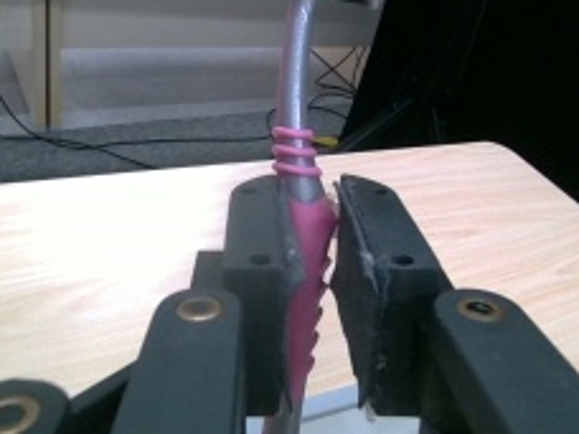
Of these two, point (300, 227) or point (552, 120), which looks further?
point (552, 120)

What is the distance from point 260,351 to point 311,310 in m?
0.02

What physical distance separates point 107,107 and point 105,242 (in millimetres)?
1416

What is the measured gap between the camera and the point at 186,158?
155.3 centimetres

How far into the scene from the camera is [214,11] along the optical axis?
1.49 meters

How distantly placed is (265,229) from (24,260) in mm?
270

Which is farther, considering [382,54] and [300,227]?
[382,54]

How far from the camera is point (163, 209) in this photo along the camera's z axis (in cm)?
37.4

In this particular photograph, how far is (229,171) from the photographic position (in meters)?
0.42

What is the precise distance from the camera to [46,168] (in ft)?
4.49

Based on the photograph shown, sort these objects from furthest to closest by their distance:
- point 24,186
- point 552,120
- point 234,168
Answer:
point 552,120, point 234,168, point 24,186

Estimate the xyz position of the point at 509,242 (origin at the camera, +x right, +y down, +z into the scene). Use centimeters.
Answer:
(17.3, 2.0, 44.8)

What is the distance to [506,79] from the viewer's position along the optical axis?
120.5 cm

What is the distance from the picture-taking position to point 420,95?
4.645 ft

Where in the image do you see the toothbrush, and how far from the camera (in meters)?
(311,262), 0.097 meters

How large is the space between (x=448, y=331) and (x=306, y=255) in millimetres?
33

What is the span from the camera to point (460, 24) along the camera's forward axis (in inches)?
49.87

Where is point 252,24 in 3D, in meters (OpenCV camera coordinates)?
(-0.109, -0.563, 1.577)
